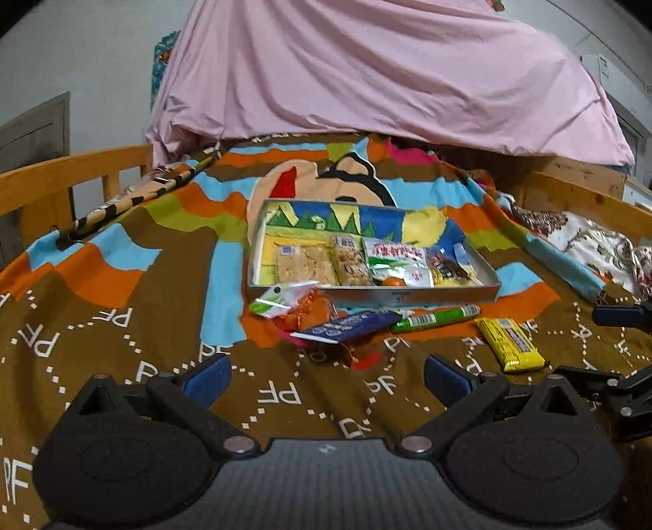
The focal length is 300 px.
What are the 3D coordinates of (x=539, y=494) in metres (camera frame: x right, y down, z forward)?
(0.040, 0.039, 0.036)

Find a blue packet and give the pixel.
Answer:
(350, 326)

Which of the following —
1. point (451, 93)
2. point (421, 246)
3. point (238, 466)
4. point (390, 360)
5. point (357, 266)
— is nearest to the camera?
point (238, 466)

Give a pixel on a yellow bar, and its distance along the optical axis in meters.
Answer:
(509, 344), 0.282 meters

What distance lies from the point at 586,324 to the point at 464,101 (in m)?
0.656

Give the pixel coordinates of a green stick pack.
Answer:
(434, 319)

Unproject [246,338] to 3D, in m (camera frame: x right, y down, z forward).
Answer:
(-0.077, 0.051, 0.273)

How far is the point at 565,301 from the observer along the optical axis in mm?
323

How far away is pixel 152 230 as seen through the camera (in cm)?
35.3

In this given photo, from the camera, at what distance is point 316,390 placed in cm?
22.6

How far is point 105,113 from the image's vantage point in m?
0.843

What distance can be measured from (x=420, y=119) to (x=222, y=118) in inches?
22.20

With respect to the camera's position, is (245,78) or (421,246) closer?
(421,246)

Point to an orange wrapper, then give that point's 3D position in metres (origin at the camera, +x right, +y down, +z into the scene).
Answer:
[309,312], at (-0.019, 0.028, 0.306)

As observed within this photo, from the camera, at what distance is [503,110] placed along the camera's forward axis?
0.638 metres

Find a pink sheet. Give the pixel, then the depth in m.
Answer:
(366, 73), 0.703 m

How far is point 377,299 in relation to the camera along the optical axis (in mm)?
366

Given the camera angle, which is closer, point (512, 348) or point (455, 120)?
point (512, 348)

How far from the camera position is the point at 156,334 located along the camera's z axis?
0.218 meters

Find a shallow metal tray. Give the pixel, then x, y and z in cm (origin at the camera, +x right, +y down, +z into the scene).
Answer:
(407,292), at (9.8, 1.1, 36.7)

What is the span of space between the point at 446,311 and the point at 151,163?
79.2cm

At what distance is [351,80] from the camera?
0.712 meters

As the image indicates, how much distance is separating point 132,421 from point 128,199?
1.618 feet
